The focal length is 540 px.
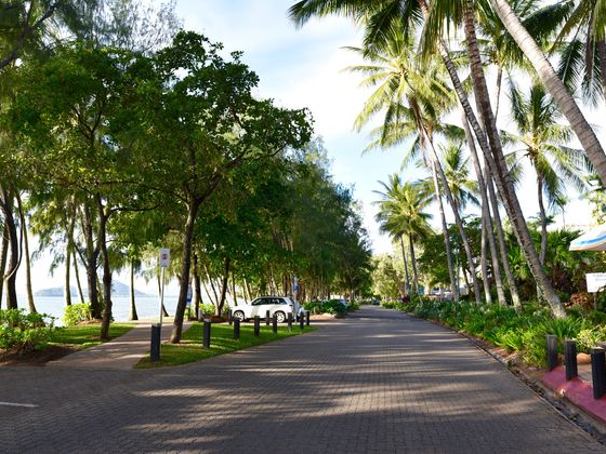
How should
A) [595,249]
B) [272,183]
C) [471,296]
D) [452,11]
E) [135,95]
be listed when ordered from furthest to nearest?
[471,296] > [272,183] > [135,95] > [452,11] > [595,249]

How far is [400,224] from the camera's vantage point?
52.0 meters

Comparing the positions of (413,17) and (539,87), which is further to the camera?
(539,87)

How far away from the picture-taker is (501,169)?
13.8 metres

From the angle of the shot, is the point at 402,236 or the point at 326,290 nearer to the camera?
the point at 402,236

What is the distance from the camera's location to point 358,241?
176 feet

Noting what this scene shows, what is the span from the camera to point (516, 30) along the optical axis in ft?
36.3

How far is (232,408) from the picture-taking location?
7.64 metres

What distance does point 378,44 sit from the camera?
16.8 meters

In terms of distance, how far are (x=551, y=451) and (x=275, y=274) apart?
124 ft

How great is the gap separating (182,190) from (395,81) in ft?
50.2

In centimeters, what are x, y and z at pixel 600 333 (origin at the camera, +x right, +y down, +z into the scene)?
(582, 209, 1054)

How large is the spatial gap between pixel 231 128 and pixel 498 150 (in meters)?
7.50

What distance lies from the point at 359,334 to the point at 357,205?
2840 cm

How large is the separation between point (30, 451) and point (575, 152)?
2774 centimetres

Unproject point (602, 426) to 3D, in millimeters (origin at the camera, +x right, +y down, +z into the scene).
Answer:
(3523, 2351, 6334)

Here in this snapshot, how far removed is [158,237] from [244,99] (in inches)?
422

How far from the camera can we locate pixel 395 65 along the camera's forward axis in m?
28.1

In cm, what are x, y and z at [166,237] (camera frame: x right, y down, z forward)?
(-730, 55, 2878)

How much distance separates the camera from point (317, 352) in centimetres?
1543

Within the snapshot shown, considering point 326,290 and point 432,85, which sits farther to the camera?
point 326,290

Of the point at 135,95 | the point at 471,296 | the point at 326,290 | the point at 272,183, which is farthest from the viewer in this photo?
the point at 326,290

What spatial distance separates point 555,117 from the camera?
25.4 m
